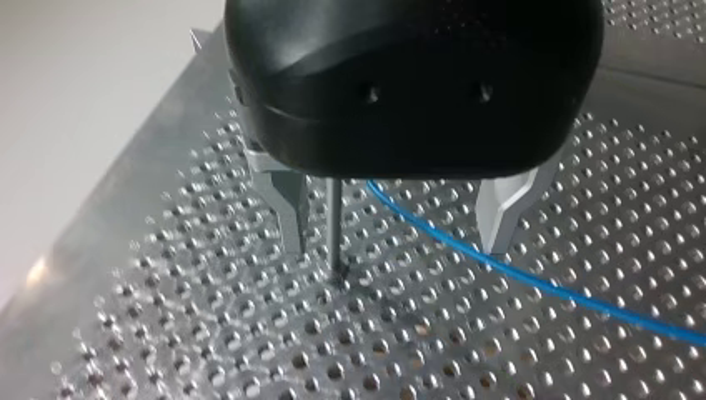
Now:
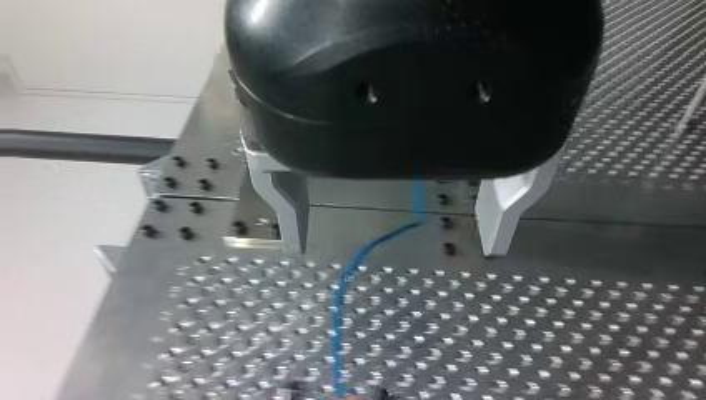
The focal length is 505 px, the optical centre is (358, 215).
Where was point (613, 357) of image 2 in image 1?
[636, 188]
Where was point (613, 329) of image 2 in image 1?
[646, 169]
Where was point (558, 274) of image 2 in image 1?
[607, 116]
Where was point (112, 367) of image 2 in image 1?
[192, 113]
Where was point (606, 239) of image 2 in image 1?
[670, 96]
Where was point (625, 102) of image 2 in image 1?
out of view
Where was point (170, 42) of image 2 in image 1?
out of view
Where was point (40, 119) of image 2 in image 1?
out of view
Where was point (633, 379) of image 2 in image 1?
[650, 208]
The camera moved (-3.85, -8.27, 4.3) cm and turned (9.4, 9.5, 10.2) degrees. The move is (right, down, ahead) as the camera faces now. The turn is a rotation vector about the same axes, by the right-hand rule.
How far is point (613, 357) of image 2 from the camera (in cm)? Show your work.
Same point in image 1: (636, 188)
Lens distortion: small
Without the rotation = (636, 188) rotated by (-9.4, -9.5, -10.2) degrees = (534, 232)
Disparity in y = 232 - 357 = -125 px
Pixels from centre = 232 - 215 = 17 px
Depth = (focal length * move down - pixels from centre * move ahead) / disparity = (505 * (-8.27) - 17 * 4.3) / (-125) = (-4176.35 - 73.1) / (-125) = -4249.45 / (-125) = 34.0 cm
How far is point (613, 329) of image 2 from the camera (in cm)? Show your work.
Same point in image 1: (646, 169)
Lens distortion: small
Without the rotation = (646, 169) rotated by (-9.4, -9.5, -10.2) degrees = (538, 213)
Disparity in y = 213 - 329 = -116 px
Pixels from centre = 213 - 215 = -2 px
Depth = (focal length * move down - pixels from centre * move ahead) / disparity = (505 * (-8.27) - (-2) * 4.3) / (-116) = (-4176.35 - (-8.6)) / (-116) = -4167.75 / (-116) = 35.9 cm
